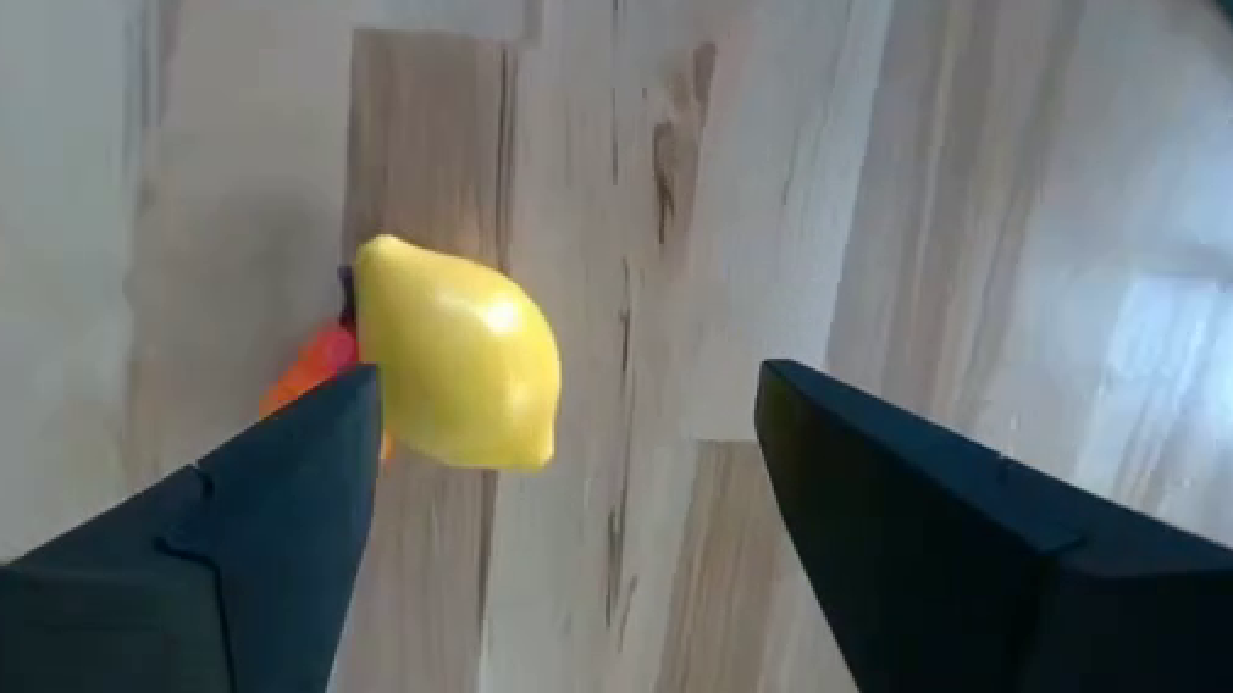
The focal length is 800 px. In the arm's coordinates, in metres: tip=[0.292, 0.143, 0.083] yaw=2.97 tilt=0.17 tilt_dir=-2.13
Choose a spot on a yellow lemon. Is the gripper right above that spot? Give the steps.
Yellow lemon: pixel (455, 357)
Going straight down, the gripper lands at: (530, 254)
Gap right in the image ≈ -0.019 m
Gap up in the image ≈ -0.014 m
Image right, in the arm's axes = (cos(yaw), sin(yaw)) = (cos(2.97), sin(2.97)) = (-0.985, 0.171)
Image up, in the arm's axes = (-sin(yaw), cos(yaw)) = (-0.171, -0.985)
Move = gap right × image right + gap up × image up = -0.019 × (-0.985, 0.171) + (-0.014) × (-0.171, -0.985) = (0.021, 0.011) m
New position = tip + move = (0.292, 0.143) + (0.021, 0.011) = (0.313, 0.154) m
Length of the move = √(0.021² + 0.011²) = 0.024 m
Lined up (within 0.02 m)? 0.024 ≥ 0.02, so no
